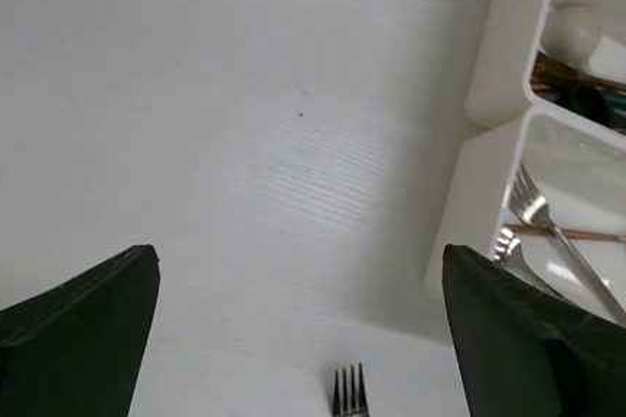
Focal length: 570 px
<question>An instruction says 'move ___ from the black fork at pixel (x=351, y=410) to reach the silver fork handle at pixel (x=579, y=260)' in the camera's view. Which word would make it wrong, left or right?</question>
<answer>left</answer>
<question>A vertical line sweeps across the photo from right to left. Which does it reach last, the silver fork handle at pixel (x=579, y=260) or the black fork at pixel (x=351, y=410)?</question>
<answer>the black fork</answer>
